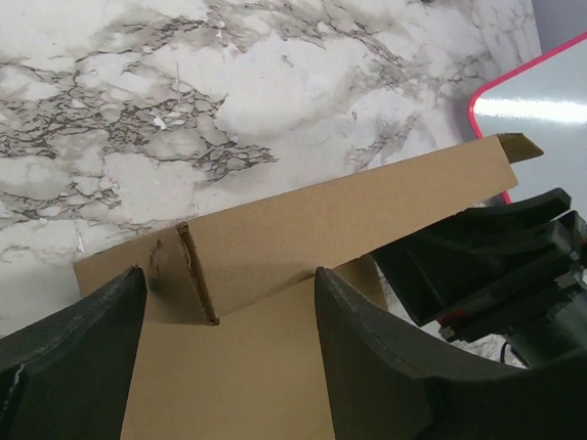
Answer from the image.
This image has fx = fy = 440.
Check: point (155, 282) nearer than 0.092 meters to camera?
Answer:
no
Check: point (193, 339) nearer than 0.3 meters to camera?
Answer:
yes
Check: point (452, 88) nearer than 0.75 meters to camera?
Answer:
yes
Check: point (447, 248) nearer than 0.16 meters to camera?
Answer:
no
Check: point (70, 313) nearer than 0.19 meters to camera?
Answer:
yes
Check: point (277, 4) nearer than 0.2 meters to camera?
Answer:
no
